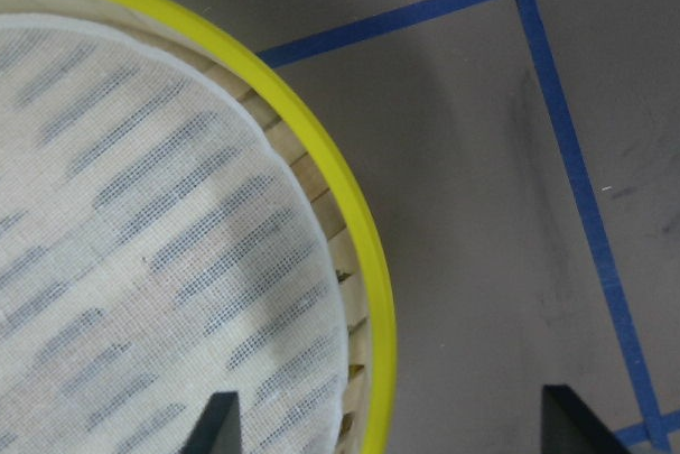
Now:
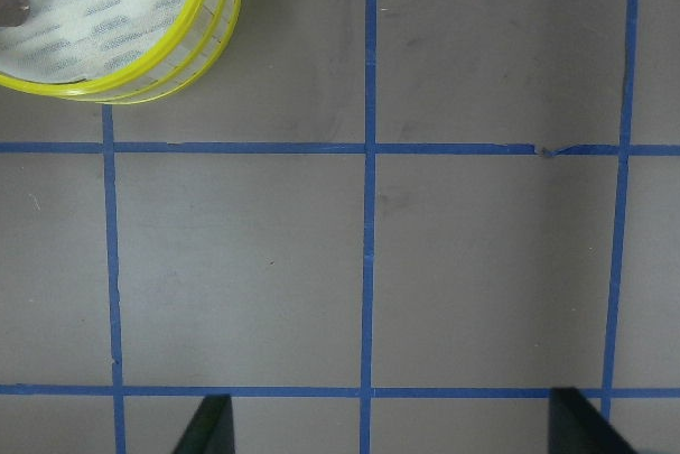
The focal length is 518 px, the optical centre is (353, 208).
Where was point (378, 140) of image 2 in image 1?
[662, 408]
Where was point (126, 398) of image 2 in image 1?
out of view
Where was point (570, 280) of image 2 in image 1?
out of view
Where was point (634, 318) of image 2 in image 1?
out of view
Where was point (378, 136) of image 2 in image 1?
[660, 401]
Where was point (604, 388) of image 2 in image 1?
out of view
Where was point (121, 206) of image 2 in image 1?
out of view
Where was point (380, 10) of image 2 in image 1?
[600, 191]
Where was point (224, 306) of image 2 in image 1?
out of view
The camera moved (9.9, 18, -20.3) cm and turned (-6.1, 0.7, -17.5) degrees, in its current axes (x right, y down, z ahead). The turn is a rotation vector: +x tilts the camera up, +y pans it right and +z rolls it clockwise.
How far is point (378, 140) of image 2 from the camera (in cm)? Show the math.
Same point in image 1: (662, 408)
Lens distortion: small
Corrected for the turn = (662, 408) rotated by (6.1, -0.7, 17.5) degrees = (578, 424)
Disparity in y = 424 - 140 = 284 px
Pixels from centre = 424 - 208 = 216 px
Depth = (focal length × move down - pixels from centre × move ahead) / disparity = (518 × 18 - 216 × (-20.3)) / 284 = (9324 - (-4384.8)) / 284 = 13708.8 / 284 = 48.3 cm
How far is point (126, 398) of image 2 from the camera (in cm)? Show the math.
Same point in image 1: out of view, so can't triangulate
Estimated depth ≈ 51.0 cm
